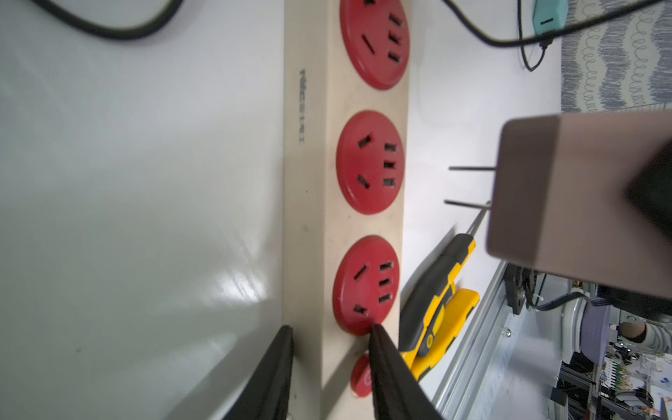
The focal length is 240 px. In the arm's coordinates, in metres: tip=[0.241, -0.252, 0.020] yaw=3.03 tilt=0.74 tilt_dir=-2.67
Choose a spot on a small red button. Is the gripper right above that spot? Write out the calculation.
Small red button: at (360, 378)
Going straight down, the gripper lands at: (332, 337)
Gap right in the picture ~ 0.005 m
Gap up in the picture ~ -0.011 m
Picture right, in the arm's axes = (cos(yaw), sin(yaw)) = (cos(3.03), sin(3.03)) = (-0.994, 0.111)
Picture up, in the arm's axes = (-sin(yaw), cos(yaw)) = (-0.111, -0.994)
Move = gap right * picture right + gap up * picture up = 0.005 * (-0.994, 0.111) + (-0.011) * (-0.111, -0.994) = (-0.004, 0.011) m
Goal = tip + move = (0.241, -0.252) + (-0.004, 0.011) = (0.237, -0.241) m
Length of the move = sqrt((-0.004)**2 + 0.011**2) = 0.012 m
Lined up (within 0.02 m)? 0.012 < 0.02, so yes
